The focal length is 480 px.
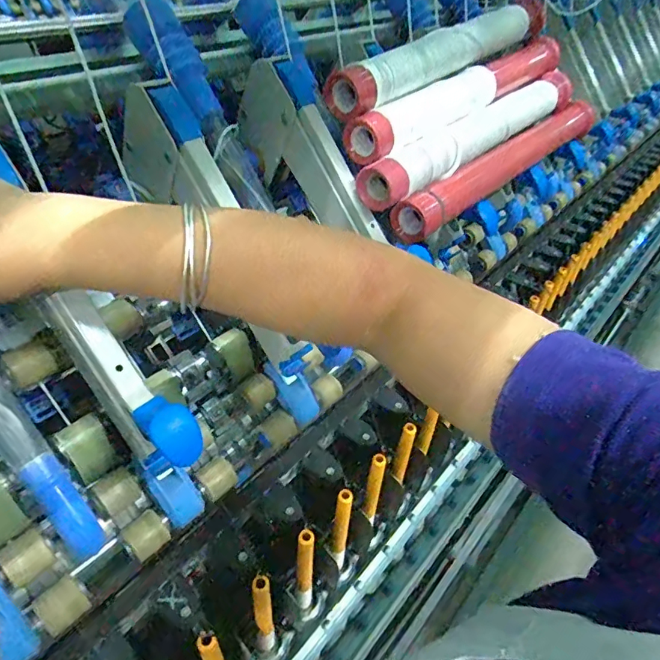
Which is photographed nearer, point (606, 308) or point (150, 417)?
point (150, 417)

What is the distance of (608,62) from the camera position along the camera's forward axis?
958mm

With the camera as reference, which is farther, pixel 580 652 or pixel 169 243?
pixel 169 243

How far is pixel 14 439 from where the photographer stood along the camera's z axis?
0.339m

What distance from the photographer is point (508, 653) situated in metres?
0.235

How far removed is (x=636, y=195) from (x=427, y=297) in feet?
4.026

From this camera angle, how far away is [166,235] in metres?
0.276

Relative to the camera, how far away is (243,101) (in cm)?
51.2

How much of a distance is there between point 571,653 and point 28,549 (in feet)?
1.094

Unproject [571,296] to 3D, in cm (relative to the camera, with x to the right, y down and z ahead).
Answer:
(57.3, -7.9, 114.0)

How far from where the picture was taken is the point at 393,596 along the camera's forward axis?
840 mm

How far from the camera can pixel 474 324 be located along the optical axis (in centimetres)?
27.9

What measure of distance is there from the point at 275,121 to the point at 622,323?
7.355 feet

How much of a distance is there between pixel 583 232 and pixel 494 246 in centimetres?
48.9

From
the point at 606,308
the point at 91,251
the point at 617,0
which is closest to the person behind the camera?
the point at 91,251

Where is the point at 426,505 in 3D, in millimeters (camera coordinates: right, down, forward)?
(160, 291, 797)

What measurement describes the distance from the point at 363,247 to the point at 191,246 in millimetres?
101

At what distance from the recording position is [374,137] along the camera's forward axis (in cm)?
46.1

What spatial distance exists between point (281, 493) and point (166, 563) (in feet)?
0.465

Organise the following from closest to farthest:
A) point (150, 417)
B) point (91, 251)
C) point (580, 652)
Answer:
point (580, 652) → point (91, 251) → point (150, 417)

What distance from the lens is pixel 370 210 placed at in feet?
1.591

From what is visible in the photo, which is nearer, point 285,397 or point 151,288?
point 151,288

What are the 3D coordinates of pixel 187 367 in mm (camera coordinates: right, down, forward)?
(-130, 34, 436)
